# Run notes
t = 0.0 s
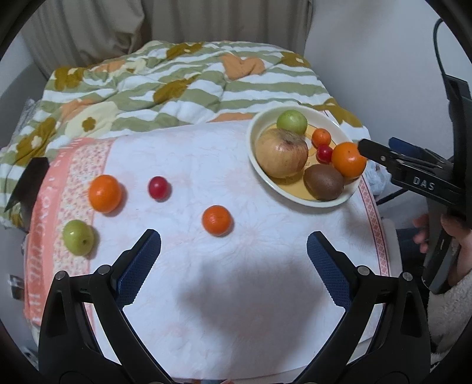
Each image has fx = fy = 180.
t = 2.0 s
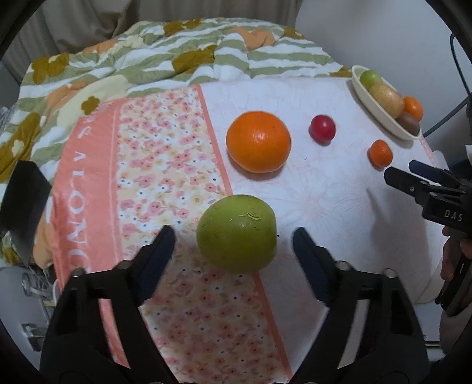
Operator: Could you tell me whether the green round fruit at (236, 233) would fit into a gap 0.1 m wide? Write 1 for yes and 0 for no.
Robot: 1
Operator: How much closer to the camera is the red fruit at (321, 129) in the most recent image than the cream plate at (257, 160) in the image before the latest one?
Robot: 0.068 m
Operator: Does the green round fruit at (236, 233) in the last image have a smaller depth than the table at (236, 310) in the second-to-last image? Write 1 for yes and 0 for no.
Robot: 1
